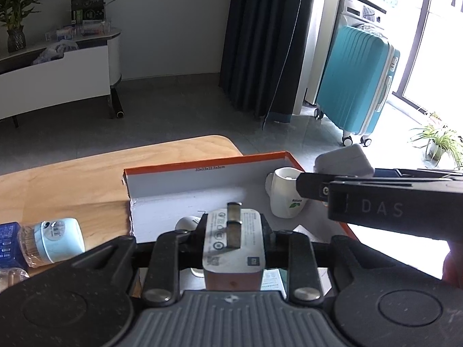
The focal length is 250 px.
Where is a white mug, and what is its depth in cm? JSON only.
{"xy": [287, 194], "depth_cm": 28.7}
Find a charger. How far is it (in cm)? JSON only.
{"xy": [344, 160], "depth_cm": 16.3}
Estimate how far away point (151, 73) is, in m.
1.464
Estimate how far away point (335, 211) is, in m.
0.108
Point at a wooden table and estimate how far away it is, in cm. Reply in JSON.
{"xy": [65, 182], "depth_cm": 30.7}
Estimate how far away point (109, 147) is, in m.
0.986
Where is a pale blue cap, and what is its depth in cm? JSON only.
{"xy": [53, 241], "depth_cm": 19.3}
